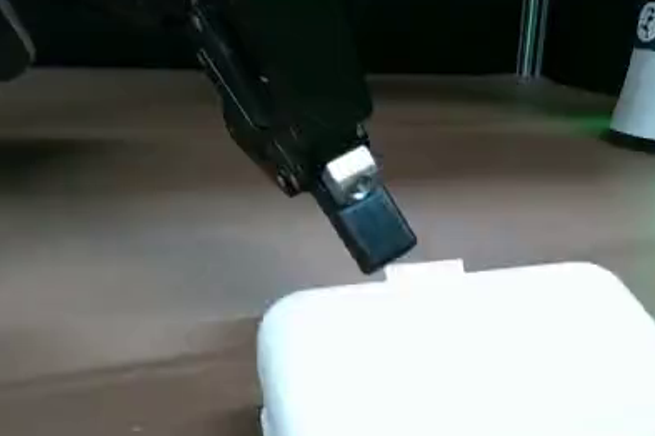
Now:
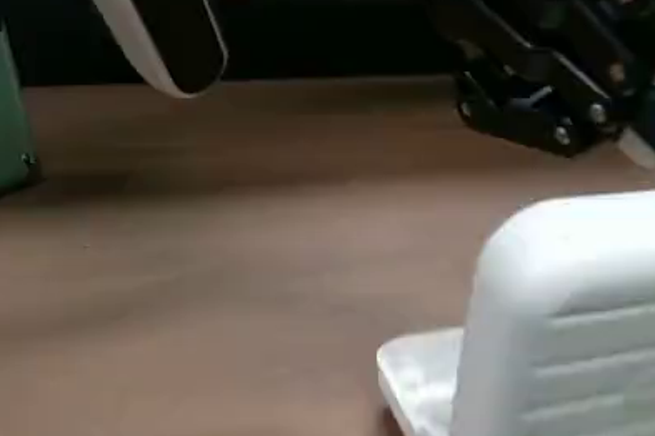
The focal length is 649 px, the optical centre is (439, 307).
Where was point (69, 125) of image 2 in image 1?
out of view
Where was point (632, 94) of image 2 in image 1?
moved
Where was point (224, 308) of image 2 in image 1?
[106, 334]
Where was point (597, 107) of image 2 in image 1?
moved
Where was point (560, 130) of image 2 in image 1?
moved
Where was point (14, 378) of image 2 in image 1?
out of view
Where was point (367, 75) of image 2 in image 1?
hidden
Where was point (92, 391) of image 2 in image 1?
out of view
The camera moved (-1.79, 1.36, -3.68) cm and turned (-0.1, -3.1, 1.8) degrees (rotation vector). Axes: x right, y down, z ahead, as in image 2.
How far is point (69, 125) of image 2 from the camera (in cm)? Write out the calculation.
In image 1: out of view, so can't triangulate
Estimated depth ≈ 74.0 cm
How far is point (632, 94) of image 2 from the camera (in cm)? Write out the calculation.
In image 1: it moved, so can't triangulate
Estimated depth ≈ 17.1 cm
